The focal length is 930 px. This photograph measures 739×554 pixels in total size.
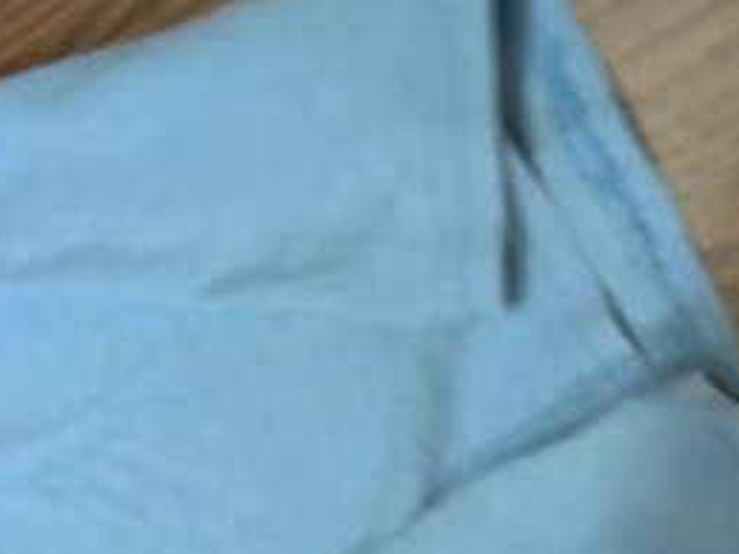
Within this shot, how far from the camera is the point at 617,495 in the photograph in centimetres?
22.2

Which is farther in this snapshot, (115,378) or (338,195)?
(115,378)

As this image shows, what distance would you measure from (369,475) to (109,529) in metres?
0.09

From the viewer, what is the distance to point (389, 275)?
0.783 feet

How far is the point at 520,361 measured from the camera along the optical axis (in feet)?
0.75

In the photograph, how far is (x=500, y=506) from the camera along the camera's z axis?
23.6cm

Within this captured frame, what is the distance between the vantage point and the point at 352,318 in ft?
0.80

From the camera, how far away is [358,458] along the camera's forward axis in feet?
0.82

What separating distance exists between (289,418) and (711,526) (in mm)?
115

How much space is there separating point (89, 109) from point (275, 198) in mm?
57

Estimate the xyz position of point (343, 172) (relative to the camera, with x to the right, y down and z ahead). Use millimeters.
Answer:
(-5, -26, 239)

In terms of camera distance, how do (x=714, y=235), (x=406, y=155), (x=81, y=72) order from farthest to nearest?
(x=81, y=72), (x=406, y=155), (x=714, y=235)

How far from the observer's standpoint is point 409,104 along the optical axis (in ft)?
0.75

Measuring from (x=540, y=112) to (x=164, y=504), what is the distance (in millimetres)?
155

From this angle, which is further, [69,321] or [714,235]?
[69,321]

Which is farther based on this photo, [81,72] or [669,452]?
[81,72]

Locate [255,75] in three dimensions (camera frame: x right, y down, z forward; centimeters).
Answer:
(-2.6, -5.0, 24.5)

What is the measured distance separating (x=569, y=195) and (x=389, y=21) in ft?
0.20

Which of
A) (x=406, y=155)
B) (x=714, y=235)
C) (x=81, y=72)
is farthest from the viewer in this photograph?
(x=81, y=72)

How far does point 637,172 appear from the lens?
0.687 ft

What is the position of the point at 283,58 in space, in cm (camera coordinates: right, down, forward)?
(-1.9, -5.3, 24.1)

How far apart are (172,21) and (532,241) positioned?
10.7cm

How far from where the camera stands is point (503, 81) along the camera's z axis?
21.9cm
